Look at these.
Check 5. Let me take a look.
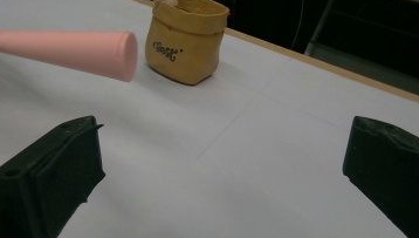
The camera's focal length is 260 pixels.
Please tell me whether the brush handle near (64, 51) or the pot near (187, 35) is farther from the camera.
The pot
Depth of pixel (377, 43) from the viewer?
140.6cm
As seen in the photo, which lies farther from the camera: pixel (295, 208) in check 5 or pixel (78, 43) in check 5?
Pixel (295, 208) in check 5
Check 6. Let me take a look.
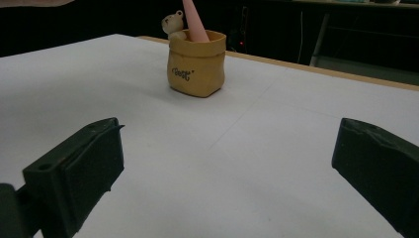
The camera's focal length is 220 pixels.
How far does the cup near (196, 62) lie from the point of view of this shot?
27.2cm
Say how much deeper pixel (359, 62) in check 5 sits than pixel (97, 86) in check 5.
122.1cm
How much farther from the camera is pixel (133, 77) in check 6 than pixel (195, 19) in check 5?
12.3cm
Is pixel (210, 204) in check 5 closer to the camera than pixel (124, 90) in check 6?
Yes
